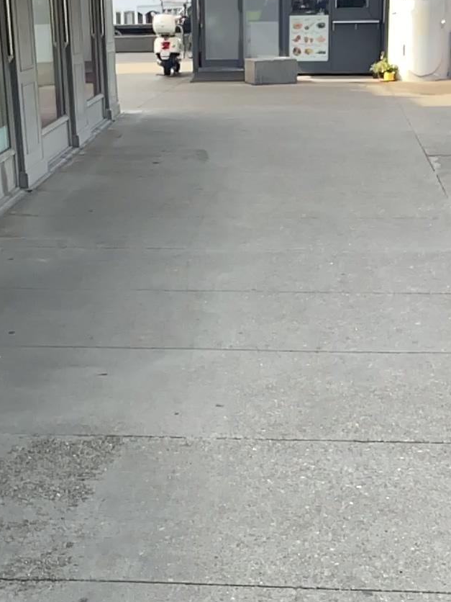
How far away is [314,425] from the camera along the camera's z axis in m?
4.33

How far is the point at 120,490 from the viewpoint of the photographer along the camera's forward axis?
382cm

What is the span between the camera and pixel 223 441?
421 cm

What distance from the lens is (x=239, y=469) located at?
398 cm

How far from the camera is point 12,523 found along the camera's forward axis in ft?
11.8
